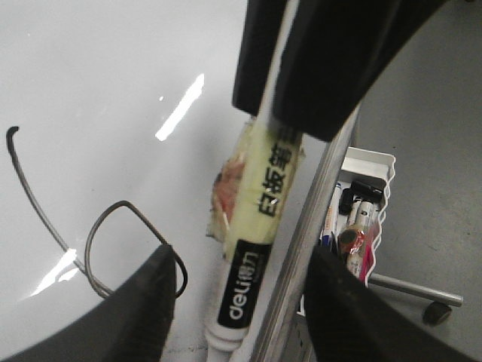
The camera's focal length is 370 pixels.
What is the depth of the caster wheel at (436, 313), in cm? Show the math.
Real size ≈ 7.1 cm
Opposite edges: (430, 326), (442, 302)
Size in pixels = √((442 - 430)² + (326 - 302)²) = 27 px
Distance = focal length × real size / size in pixels = 370 × 7.1 / 27 = 97.3 cm
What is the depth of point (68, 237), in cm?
16.5
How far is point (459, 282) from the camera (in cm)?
109.3
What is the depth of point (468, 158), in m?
1.37
